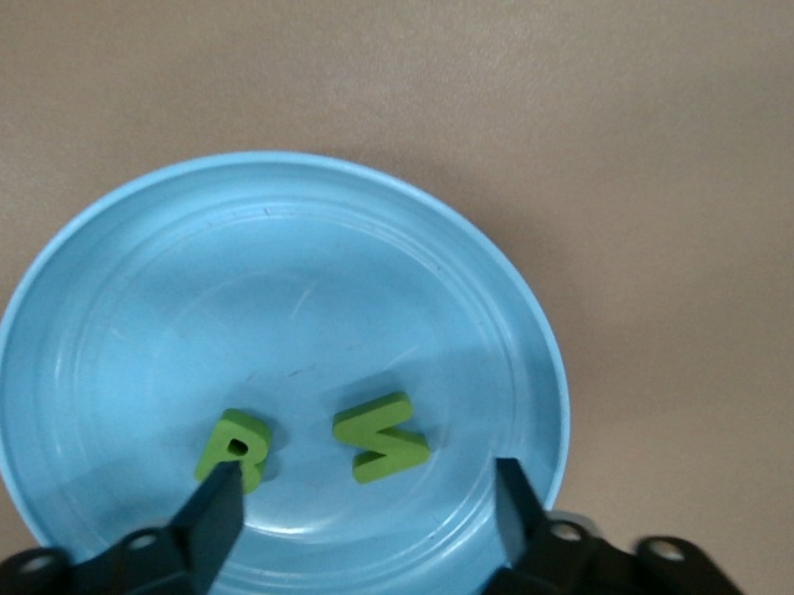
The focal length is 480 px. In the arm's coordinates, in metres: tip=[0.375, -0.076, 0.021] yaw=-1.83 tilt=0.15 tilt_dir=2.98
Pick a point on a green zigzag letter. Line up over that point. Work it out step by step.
Green zigzag letter: at (382, 438)
Spot straight below the gripper: (369, 443)
Offset right in the picture ~ 0.005 m
Offset up in the picture ~ 0.002 m
Picture right, in the arm's axes = (cos(yaw), sin(yaw)) = (cos(-1.83), sin(-1.83)) = (-0.256, -0.967)
Picture up, in the arm's axes = (-sin(yaw), cos(yaw)) = (0.967, -0.256)
Move = offset right * picture right + offset up * picture up = 0.005 * (-0.256, -0.967) + 0.002 * (0.967, -0.256) = (0.001, -0.005) m
New position = tip + move = (0.375, -0.076) + (0.001, -0.005) = (0.376, -0.081) m
Distance to move = sqrt(0.001**2 + (-0.005)**2) = 0.005 m
Lined up before the move (within 0.02 m)? 0.005 < 0.02, so yes
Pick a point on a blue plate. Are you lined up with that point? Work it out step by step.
Blue plate: at (274, 248)
Spot straight below the gripper: (369, 443)
Offset right in the picture ~ -0.032 m
Offset up in the picture ~ 0.074 m
Picture right, in the arm's axes = (cos(yaw), sin(yaw)) = (cos(-1.83), sin(-1.83)) = (-0.256, -0.967)
Picture up, in the arm's axes = (-sin(yaw), cos(yaw)) = (0.967, -0.256)
Move = offset right * picture right + offset up * picture up = -0.032 * (-0.256, -0.967) + 0.074 * (0.967, -0.256) = (0.080, 0.012) m
New position = tip + move = (0.375, -0.076) + (0.080, 0.012) = (0.455, -0.064) m
Distance to move = sqrt(0.080**2 + 0.012**2) = 0.081 m
Lined up (within 0.02 m)? 0.081 >= 0.02, so no
